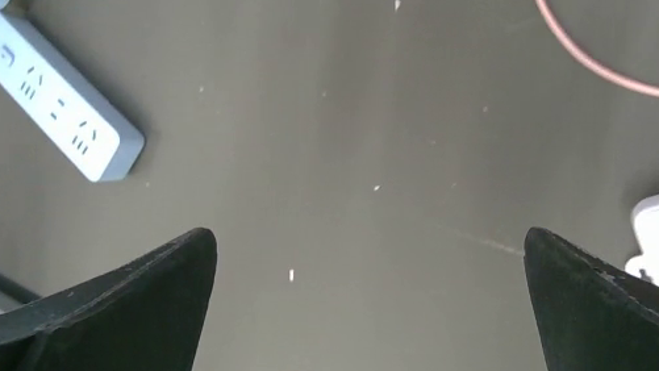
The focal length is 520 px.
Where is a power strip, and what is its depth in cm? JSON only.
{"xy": [65, 105], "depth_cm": 37.9}
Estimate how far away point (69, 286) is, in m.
0.451
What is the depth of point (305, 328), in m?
0.345
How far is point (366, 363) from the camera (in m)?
0.328
